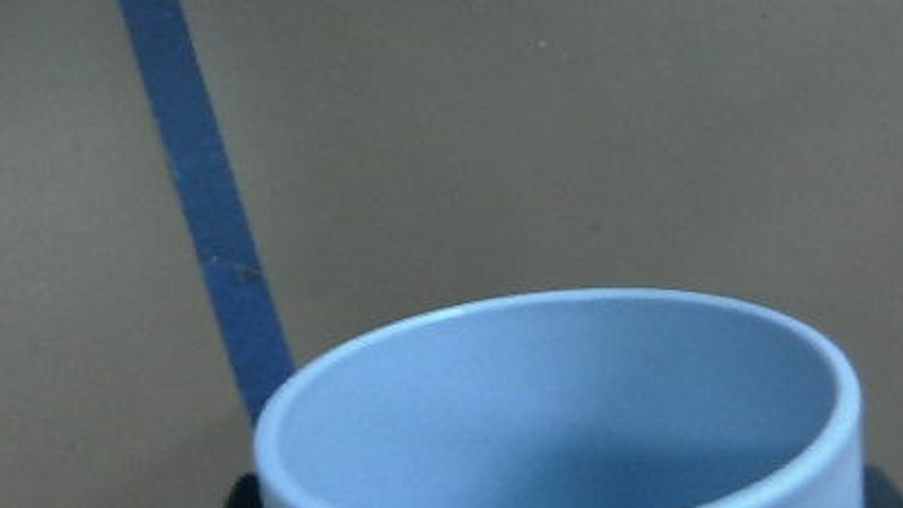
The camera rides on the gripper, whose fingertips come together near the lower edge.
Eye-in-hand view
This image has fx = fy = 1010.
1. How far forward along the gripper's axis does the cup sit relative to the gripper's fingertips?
About 1.0 cm.
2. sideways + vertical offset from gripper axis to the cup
0.7 cm right and 0.0 cm up.
